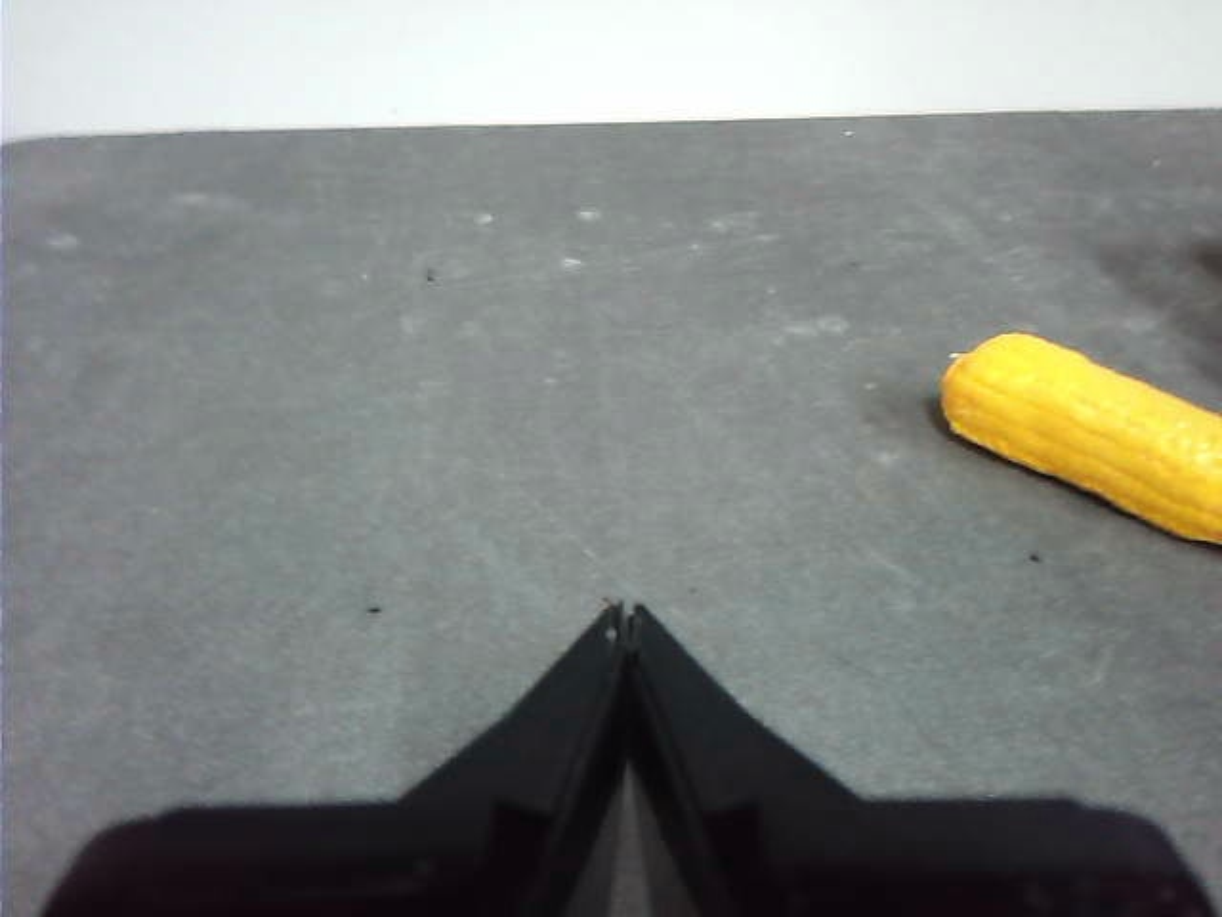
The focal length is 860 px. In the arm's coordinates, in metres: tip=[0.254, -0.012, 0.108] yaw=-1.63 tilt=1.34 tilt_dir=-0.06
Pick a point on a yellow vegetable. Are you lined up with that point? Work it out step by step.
Yellow vegetable: at (1089, 434)
Spot straight below the gripper: below the picture
Error right in the picture ≈ 0.165 m
Error up in the picture ≈ 0.165 m
Picture right, in the arm's axes = (cos(yaw), sin(yaw)) = (cos(-1.63), sin(-1.63)) = (-0.059, -0.998)
Picture up, in the arm's axes = (-sin(yaw), cos(yaw)) = (0.998, -0.059)
Move = error right · picture right + error up · picture up = 0.165 · (-0.059, -0.998) + 0.165 · (0.998, -0.059) = (0.155, -0.174) m
New position = tip + move = (0.254, -0.012) + (0.155, -0.174) = (0.409, -0.186) m
Length of the move = √(0.155² + (-0.174)²) = 0.233 m
Lined up (within 0.02 m)? 0.233 ≥ 0.02, so no
